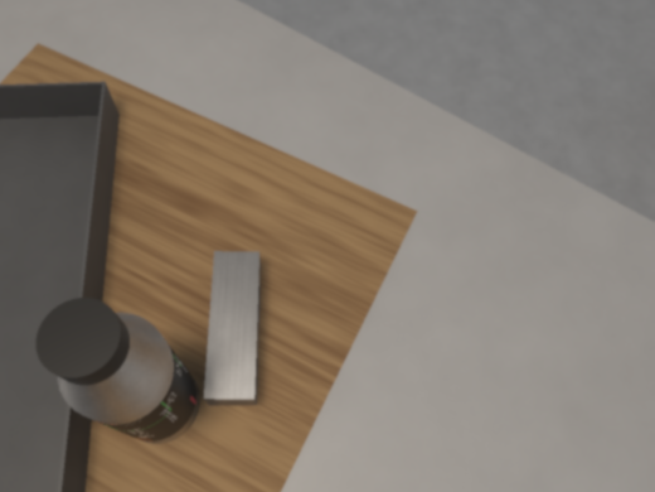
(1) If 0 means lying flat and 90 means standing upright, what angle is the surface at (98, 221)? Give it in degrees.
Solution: Roughly 90 deg.
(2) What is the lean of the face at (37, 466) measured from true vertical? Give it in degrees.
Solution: Roughly 90 deg.
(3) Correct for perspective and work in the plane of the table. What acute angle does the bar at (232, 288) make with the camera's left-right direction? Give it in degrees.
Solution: Roughly 89 deg.
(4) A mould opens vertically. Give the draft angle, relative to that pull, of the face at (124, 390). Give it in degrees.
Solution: Roughly 21 deg.
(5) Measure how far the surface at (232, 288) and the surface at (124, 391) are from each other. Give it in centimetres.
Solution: Roughly 12cm.
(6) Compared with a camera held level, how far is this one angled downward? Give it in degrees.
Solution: Roughly 64 deg.
